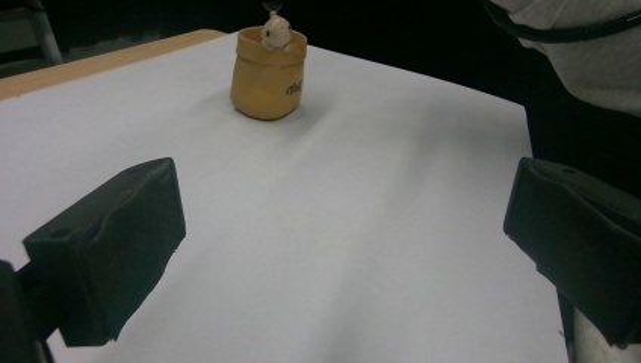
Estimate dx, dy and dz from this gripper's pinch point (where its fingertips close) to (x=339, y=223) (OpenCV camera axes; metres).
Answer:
(0.004, 0.030, 0.139)

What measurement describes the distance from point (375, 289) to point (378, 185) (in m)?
0.110

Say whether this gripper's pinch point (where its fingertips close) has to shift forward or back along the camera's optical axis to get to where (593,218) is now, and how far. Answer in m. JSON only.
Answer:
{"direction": "back", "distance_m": 0.047}

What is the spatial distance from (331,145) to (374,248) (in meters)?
0.137

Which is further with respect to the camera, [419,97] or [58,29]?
[58,29]

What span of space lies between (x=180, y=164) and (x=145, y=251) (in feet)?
0.750

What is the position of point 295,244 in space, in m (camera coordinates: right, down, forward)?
(-0.017, 0.043, 0.228)

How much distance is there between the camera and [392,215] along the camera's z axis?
0.265 meters

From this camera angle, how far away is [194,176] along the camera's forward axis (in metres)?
0.270

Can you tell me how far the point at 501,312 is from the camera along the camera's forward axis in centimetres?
20.6

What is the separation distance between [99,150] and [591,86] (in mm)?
471

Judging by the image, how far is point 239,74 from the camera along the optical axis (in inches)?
13.26

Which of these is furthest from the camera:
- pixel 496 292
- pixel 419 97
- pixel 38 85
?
pixel 419 97

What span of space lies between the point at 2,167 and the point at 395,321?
30.5 cm

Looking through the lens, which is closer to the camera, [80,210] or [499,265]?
[80,210]

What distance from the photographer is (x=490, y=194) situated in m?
0.308

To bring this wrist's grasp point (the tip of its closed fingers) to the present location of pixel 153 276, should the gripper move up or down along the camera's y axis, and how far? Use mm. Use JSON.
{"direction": "down", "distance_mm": 19}

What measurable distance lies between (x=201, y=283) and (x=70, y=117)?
0.241 meters

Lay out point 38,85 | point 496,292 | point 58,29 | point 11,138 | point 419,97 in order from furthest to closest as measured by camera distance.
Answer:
1. point 58,29
2. point 419,97
3. point 38,85
4. point 11,138
5. point 496,292

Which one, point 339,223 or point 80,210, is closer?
point 80,210

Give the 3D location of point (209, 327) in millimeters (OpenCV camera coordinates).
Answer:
(-59, 78, 174)

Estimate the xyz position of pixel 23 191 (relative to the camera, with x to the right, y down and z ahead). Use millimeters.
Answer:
(-212, 7, 232)

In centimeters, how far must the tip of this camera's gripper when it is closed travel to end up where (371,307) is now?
11.5

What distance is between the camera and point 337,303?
7.73 inches

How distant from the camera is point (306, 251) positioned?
0.224 m

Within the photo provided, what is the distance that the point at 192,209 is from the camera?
24.1 centimetres

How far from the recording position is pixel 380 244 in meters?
0.239
